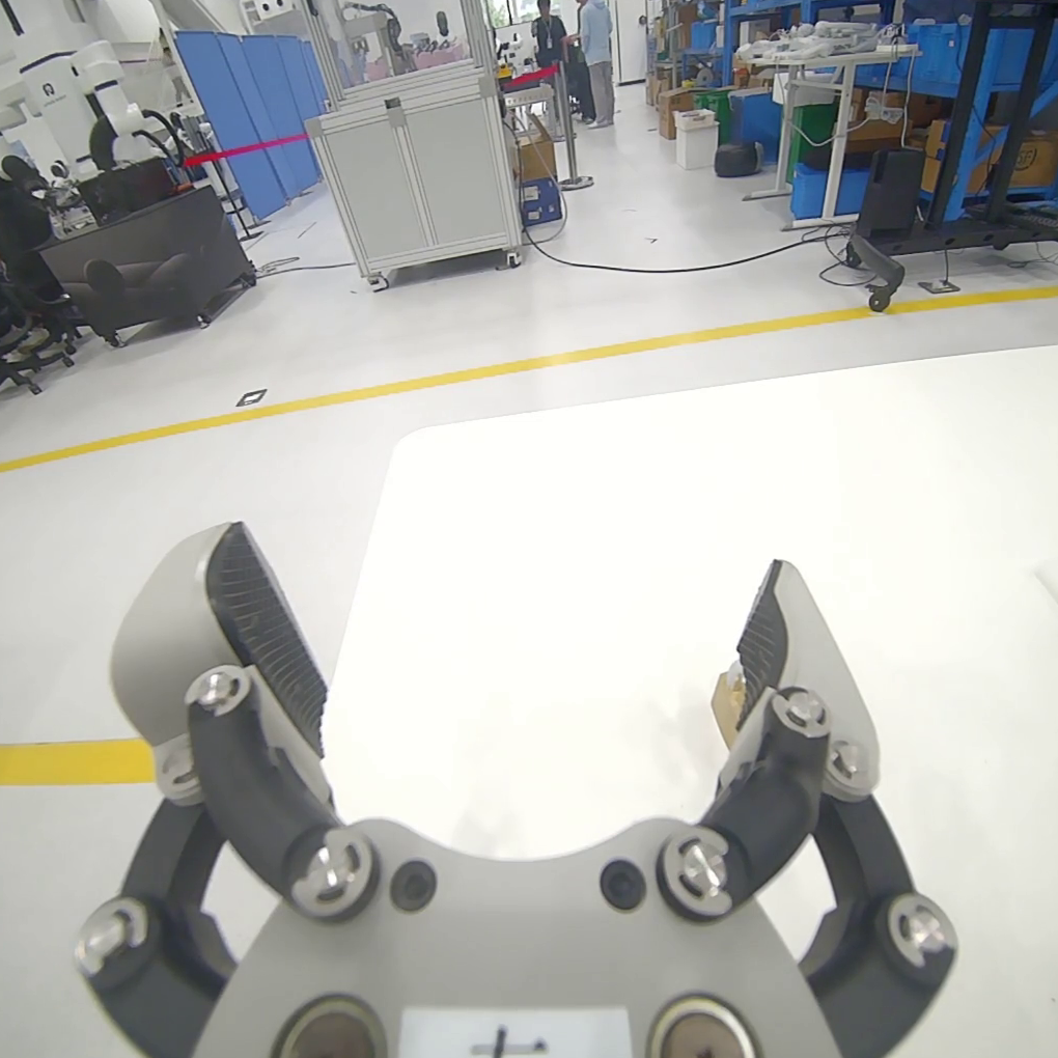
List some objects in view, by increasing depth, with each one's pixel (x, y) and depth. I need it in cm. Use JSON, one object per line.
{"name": "cardboard box", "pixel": [920, 110], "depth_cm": 223.2}
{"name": "white table", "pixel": [795, 66], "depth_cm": 259.0}
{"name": "blue plastic bin", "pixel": [809, 185], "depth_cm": 265.7}
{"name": "cardboard box", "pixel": [536, 160], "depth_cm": 314.6}
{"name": "blue plastic bin", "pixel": [540, 198], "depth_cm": 325.1}
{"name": "blue plastic bin", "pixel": [755, 117], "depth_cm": 370.4}
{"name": "white bin", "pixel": [697, 132], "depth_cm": 393.9}
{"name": "green plastic bin", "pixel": [718, 102], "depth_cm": 404.9}
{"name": "blue folding screen", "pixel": [252, 90], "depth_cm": 447.9}
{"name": "cardboard box", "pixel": [670, 102], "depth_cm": 464.7}
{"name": "blue plastic bin", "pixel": [703, 34], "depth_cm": 512.5}

